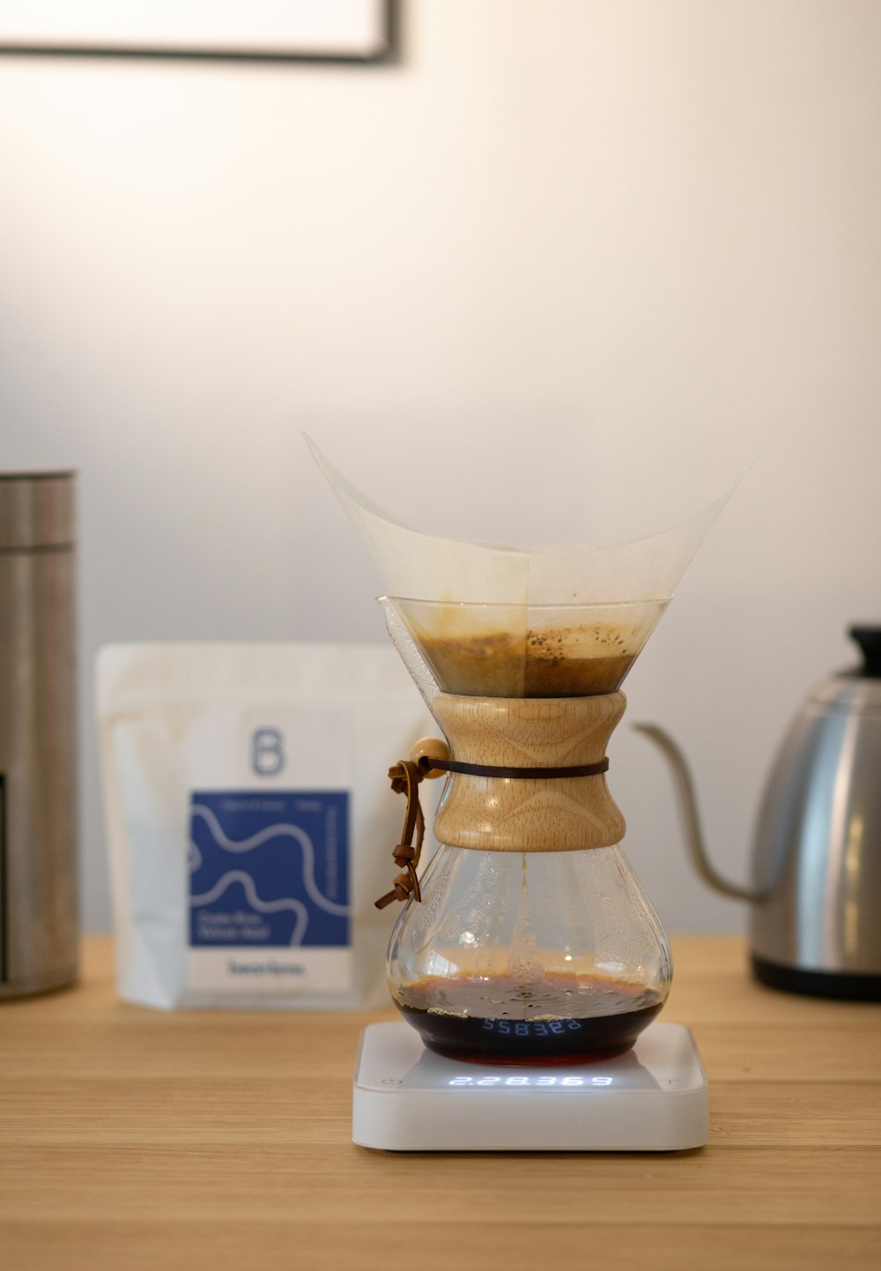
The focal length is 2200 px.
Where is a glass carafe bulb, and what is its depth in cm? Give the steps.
Location: (530, 957)
Edge pixels: (390, 957), (668, 955)
Span in pixels = √((668 - 390)² + (957 - 955)²) = 278 px
Physical span ≈ 12.9 cm
Distance from the camera = focal length × physical span / span in pixels = 2200 × 12.9 / 278 = 102.1 cm
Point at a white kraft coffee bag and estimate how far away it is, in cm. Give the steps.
Location: (252, 819)
Edge pixels: (247, 1004), (260, 646)
Span in pixels = √((260 - 247)² + (1004 - 646)²) = 358 px
Physical span ≈ 20.5 cm
Distance from the camera = focal length × physical span / span in pixels = 2200 × 20.5 / 358 = 126.0 cm
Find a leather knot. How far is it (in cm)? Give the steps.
Location: (410, 830)
Edge pixels: (403, 899), (410, 761)
Span in pixels = √((410 - 403)² + (899 - 761)²) = 138 px
Physical span ≈ 6.6 cm
Distance from the camera = focal length × physical span / span in pixels = 2200 × 6.6 / 138 = 105.2 cm
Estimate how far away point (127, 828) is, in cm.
127.3
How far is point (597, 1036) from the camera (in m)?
1.018
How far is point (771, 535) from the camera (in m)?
1.556
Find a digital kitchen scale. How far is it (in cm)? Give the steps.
Location: (528, 1100)
Edge pixels: (352, 1100), (706, 1100)
Span in pixels = 706 - 352 = 354 px
Physical span ≈ 16.0 cm
Distance from the camera = focal length × physical span / span in pixels = 2200 × 16.0 / 354 = 99.4 cm
